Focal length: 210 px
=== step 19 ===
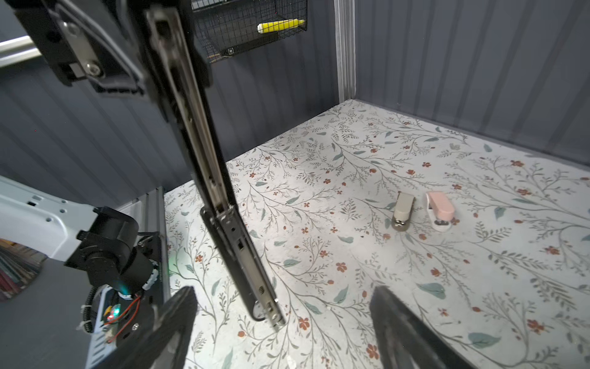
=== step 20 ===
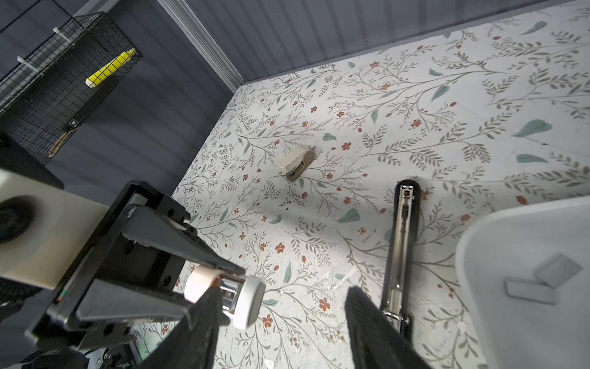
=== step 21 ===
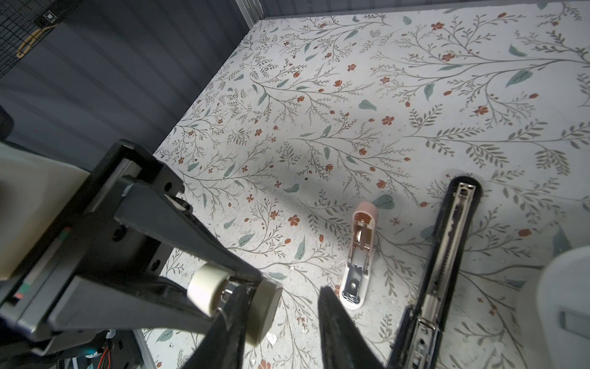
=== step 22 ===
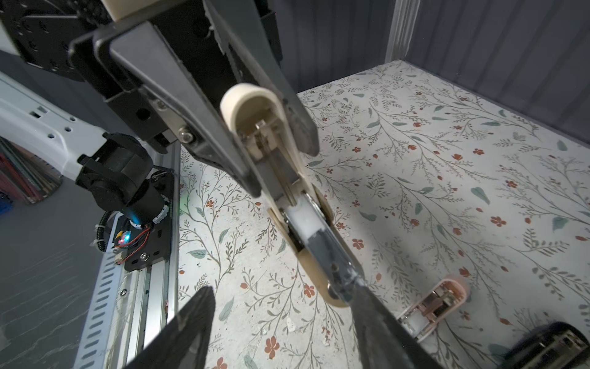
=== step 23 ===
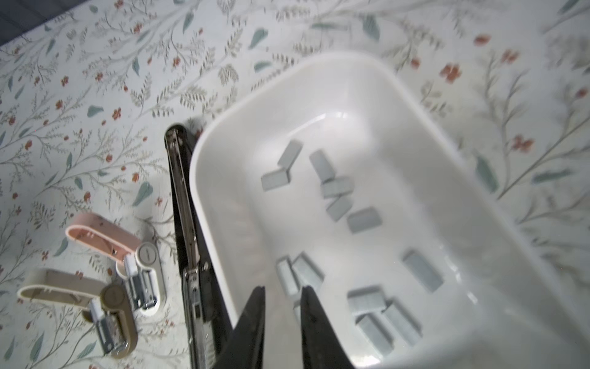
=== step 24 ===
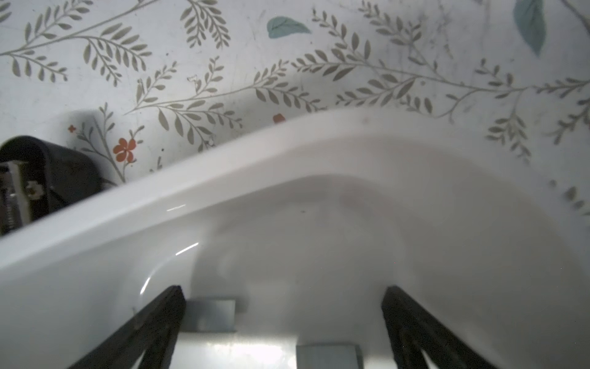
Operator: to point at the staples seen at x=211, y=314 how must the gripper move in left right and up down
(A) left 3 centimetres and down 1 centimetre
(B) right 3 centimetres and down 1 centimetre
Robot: (A) left 3 centimetres and down 1 centimetre
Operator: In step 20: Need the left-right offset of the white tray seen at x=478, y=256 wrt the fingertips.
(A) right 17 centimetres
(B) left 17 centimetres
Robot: (A) right 17 centimetres
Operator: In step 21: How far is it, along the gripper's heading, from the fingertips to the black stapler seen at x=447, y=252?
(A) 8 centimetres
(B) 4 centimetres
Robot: (A) 8 centimetres
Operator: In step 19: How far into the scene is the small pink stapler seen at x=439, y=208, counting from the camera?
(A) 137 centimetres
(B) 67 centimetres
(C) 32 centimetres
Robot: (C) 32 centimetres
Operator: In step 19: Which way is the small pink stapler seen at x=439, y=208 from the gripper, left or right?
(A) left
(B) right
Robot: (B) right
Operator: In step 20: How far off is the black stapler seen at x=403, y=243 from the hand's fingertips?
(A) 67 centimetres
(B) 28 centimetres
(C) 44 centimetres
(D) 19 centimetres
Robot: (D) 19 centimetres
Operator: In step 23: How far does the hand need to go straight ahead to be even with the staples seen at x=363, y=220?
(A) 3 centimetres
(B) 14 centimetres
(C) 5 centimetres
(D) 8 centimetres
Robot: (D) 8 centimetres
